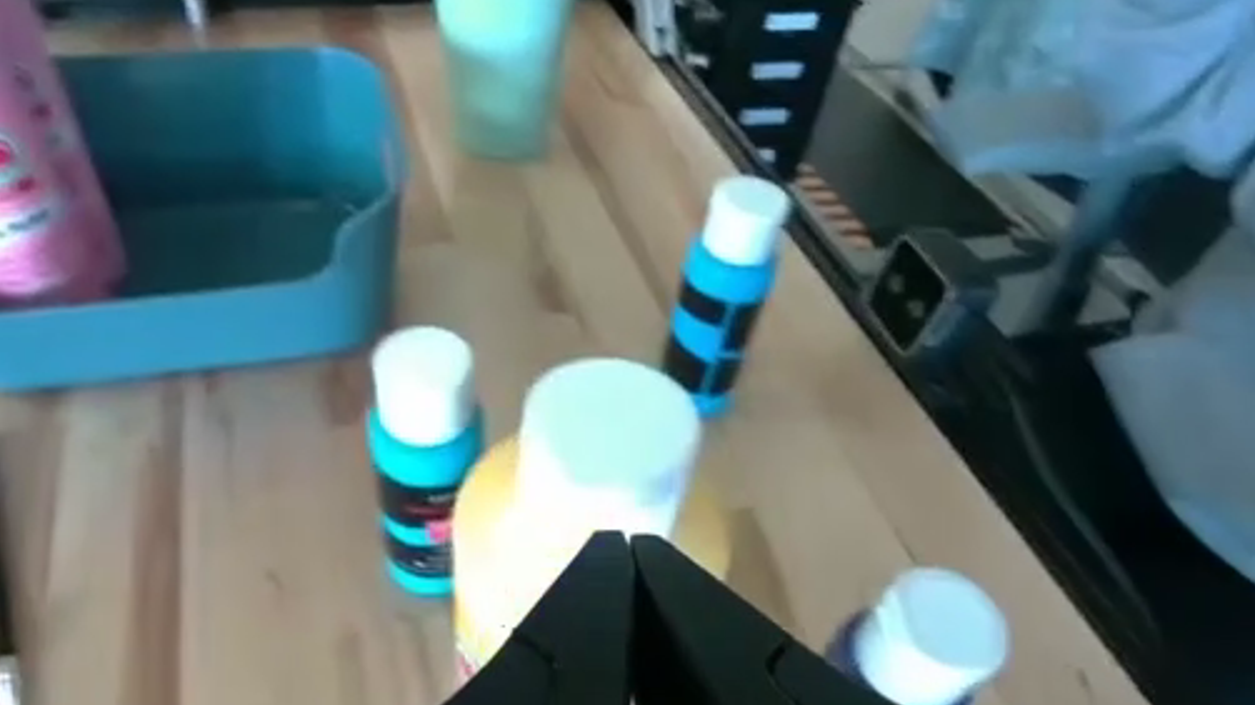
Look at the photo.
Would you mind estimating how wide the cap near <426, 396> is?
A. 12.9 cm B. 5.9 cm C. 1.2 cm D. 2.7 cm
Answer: D
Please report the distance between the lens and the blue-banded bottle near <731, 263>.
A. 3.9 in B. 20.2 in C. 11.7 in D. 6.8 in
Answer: C
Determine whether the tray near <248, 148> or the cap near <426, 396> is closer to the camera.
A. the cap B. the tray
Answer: A
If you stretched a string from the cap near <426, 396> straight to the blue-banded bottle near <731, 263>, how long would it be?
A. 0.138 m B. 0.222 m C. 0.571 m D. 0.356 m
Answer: A
